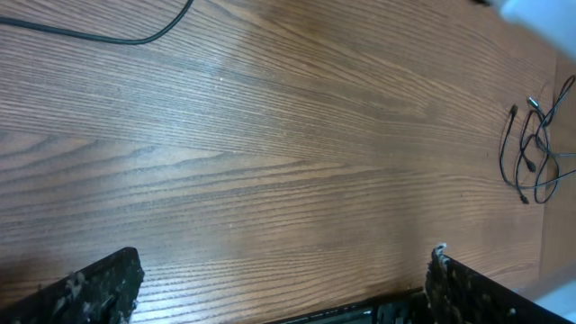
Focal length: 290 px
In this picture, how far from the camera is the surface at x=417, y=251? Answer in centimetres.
The surface at x=417, y=251 sits about 50.7 centimetres away.

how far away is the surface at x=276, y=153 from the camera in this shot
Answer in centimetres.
Its depth is about 35.8 centimetres.

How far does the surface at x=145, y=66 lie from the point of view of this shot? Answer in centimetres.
Close to 28.0 centimetres.

